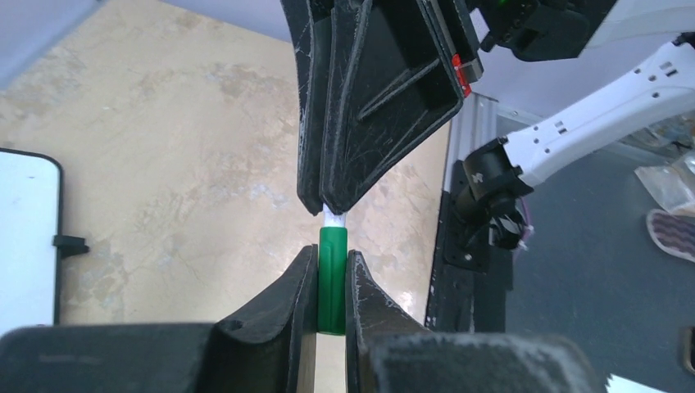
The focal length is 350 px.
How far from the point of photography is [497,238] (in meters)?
0.55

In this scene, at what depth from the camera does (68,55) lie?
58.8cm

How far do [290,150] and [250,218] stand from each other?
13.8cm

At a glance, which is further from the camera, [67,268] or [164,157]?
[164,157]

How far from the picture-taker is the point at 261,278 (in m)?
0.47

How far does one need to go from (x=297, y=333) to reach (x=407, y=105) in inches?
4.20

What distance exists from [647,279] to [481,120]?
0.39 meters

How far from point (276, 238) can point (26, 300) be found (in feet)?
0.90

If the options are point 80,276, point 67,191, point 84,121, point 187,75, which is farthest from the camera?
point 187,75

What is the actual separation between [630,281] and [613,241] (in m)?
0.07

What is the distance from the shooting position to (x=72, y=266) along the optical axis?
429 mm

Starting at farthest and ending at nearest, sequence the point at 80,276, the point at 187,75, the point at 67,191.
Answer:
the point at 187,75
the point at 67,191
the point at 80,276

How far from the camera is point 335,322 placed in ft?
0.41

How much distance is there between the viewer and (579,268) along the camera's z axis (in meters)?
0.57

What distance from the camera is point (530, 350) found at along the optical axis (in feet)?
0.11

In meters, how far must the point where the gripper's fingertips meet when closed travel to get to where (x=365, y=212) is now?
0.40

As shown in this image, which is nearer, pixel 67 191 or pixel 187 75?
pixel 67 191

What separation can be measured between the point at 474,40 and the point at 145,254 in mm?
461

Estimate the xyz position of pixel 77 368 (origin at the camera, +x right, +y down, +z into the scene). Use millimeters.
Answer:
(-25, 15, 32)

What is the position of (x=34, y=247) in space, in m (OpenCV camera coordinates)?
(-0.361, 0.054, 0.393)

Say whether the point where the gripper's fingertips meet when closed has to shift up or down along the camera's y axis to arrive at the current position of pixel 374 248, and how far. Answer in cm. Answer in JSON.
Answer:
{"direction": "down", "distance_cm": 4.8}

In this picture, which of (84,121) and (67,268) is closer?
(67,268)

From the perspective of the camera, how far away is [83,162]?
499 millimetres

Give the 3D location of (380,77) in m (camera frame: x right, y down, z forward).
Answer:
(0.011, -0.050, 0.143)

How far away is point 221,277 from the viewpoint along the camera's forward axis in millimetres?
458

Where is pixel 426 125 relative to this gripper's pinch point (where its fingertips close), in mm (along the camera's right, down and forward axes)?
(40, -57, 7)

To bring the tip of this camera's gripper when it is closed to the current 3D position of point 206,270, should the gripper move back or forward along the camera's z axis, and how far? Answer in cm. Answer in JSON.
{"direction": "forward", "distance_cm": 31.0}
